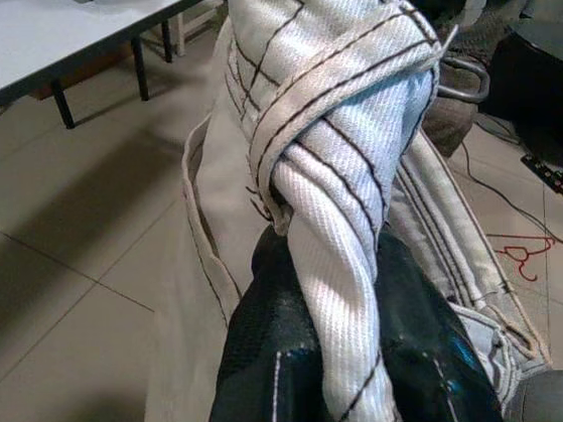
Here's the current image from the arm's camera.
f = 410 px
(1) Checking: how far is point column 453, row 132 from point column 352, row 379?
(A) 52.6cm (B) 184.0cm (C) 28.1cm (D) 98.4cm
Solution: D
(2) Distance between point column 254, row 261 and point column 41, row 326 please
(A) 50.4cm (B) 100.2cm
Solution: B
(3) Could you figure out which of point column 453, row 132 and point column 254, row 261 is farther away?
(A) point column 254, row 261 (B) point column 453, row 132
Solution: B
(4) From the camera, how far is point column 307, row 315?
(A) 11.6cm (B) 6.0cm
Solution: B
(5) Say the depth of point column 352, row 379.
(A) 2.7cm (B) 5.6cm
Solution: B
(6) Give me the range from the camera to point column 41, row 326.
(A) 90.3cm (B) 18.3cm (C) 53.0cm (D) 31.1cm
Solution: A
